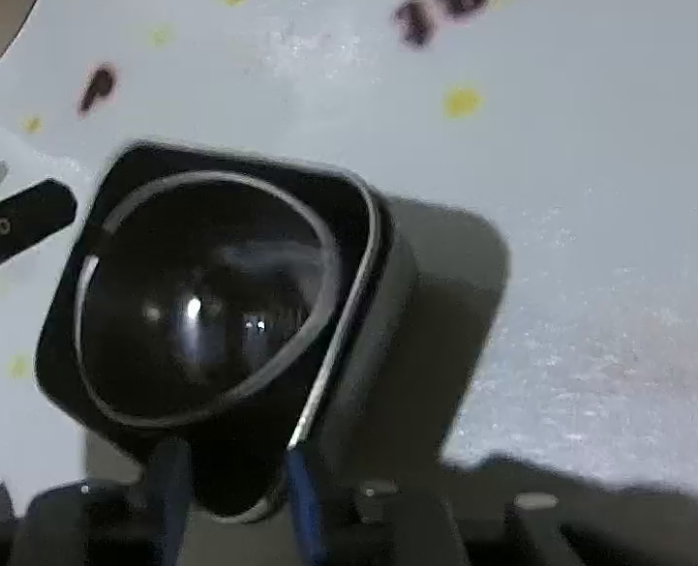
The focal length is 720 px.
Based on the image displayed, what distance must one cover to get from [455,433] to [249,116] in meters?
0.162

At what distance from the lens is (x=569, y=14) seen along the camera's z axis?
0.751 ft

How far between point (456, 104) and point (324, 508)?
0.178 m

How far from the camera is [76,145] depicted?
360 mm

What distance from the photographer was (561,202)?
21.4 centimetres

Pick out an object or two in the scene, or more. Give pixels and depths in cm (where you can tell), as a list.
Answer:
- white table (628,217): 20.2 cm
- black square bowl (212,293)

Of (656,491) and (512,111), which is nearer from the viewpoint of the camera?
(656,491)

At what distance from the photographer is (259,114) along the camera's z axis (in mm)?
293

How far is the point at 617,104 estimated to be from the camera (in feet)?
0.696

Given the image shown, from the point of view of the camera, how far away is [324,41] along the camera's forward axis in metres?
0.286

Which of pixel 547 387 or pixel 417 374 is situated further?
pixel 417 374

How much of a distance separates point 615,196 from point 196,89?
0.201 m

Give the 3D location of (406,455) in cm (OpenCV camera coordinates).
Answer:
(1.8, 5.3, 21.6)

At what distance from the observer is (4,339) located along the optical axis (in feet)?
1.135

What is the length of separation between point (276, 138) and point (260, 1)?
0.264 ft

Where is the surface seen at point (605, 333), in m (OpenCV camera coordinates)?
(0.074, 0.014, 0.196)

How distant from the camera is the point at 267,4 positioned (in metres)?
0.311

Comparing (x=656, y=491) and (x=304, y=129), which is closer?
(x=656, y=491)
